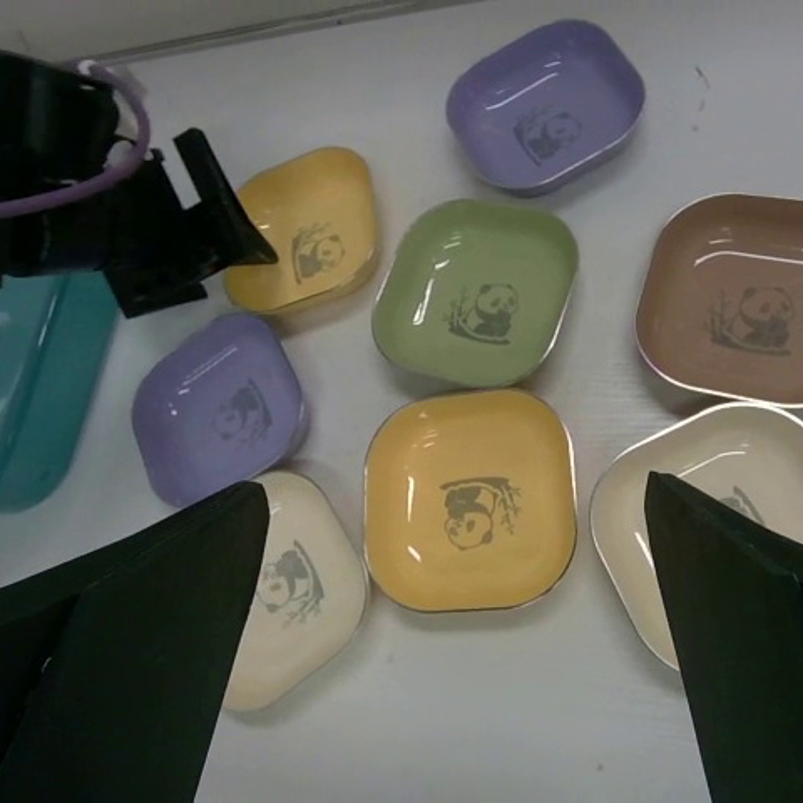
(1) If I add a logo on one half, which half keeps it off the brown plate at x=763, y=293, left or right?
Solution: left
(2) Which half of the photo should I crop off to remove the brown plate at x=763, y=293, right or left?
Solution: right
